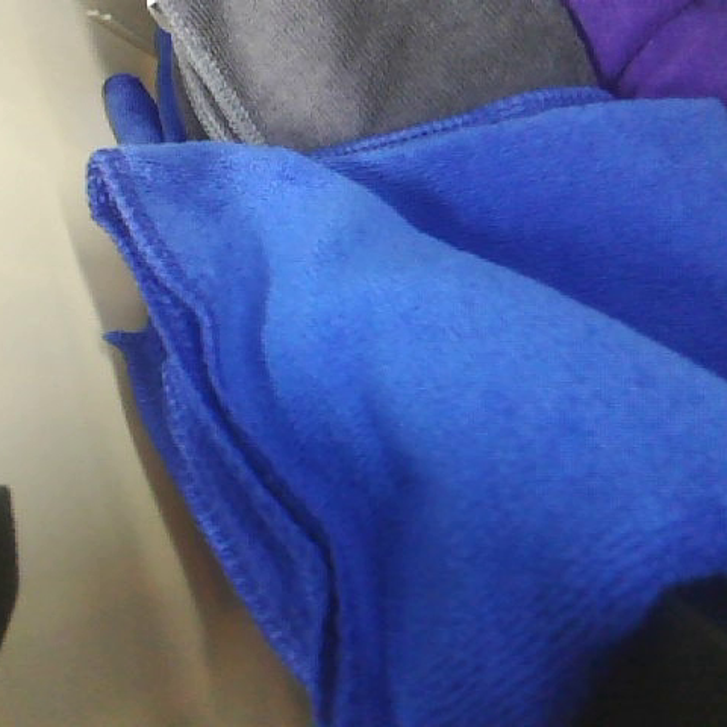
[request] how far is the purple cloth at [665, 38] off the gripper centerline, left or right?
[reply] right: 9.6 cm
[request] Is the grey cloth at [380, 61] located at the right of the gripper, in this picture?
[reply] yes
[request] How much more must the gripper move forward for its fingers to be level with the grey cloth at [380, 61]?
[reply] about 8.7 cm
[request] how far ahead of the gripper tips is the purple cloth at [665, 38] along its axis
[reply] about 8.6 cm
